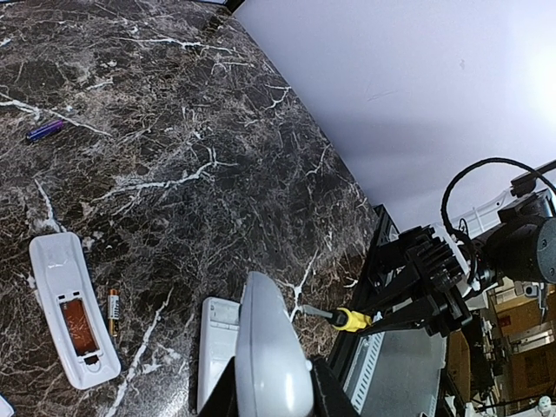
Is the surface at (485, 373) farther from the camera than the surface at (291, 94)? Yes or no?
Yes.

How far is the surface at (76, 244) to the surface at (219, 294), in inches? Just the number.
6.6

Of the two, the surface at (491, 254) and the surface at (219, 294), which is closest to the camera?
surface at (491, 254)

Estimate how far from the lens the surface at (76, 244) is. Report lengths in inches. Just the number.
8.7

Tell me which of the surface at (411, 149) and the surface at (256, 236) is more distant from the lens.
surface at (411, 149)

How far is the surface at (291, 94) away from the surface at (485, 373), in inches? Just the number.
150.2

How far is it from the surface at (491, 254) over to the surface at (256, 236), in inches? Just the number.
11.7

